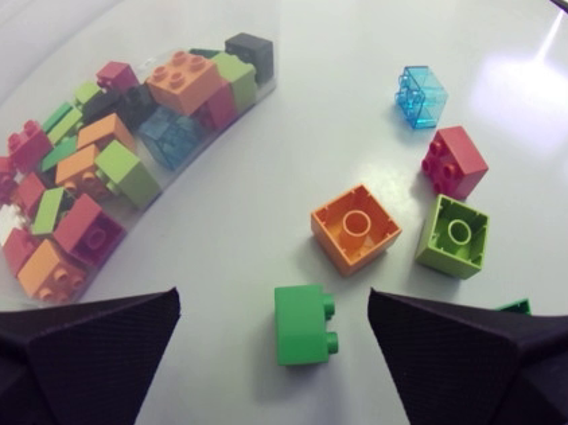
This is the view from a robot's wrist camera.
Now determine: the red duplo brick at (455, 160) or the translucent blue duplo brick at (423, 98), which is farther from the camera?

The translucent blue duplo brick.

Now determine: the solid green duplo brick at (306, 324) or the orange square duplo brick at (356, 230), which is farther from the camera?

The orange square duplo brick.

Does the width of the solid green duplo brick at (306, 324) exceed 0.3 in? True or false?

True.

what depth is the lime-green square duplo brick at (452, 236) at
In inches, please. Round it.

6 in.

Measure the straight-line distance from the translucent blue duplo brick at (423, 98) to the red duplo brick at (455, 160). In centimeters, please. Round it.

5 cm.

